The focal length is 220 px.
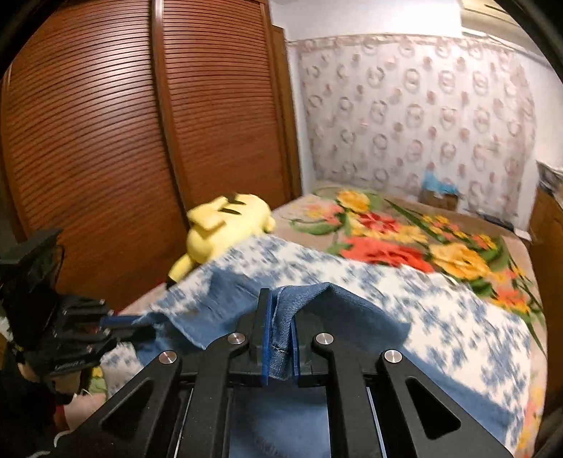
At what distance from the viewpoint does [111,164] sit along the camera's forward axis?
0.643m

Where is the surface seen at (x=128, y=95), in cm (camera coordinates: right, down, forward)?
(-59.2, -53.0, 60.8)

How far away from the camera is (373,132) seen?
5.661 ft

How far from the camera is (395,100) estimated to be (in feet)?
4.846

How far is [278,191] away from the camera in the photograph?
143.6 centimetres

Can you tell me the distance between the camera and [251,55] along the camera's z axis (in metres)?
0.974

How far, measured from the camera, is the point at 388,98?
1.500m

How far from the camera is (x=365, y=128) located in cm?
174.9

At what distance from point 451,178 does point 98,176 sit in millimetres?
2260

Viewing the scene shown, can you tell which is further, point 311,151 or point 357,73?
point 311,151

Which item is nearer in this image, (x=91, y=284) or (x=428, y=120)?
(x=91, y=284)

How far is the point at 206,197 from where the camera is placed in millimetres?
996

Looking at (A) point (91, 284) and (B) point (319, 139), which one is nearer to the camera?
(A) point (91, 284)

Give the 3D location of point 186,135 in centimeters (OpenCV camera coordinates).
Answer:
(-40.0, -39.9, 83.8)

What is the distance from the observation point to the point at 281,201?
148.4cm

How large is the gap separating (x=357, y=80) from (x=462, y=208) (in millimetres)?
1428

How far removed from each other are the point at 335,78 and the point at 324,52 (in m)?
0.300

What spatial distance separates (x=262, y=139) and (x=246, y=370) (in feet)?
4.240

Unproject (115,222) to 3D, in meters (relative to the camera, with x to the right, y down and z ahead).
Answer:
(-0.647, -0.033, 0.702)

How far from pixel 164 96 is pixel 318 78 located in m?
1.612

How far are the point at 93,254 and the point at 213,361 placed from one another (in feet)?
2.987

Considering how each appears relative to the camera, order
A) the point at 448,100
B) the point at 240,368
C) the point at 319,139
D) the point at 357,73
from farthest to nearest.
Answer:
1. the point at 319,139
2. the point at 357,73
3. the point at 448,100
4. the point at 240,368

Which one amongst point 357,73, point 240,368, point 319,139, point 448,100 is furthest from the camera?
point 319,139
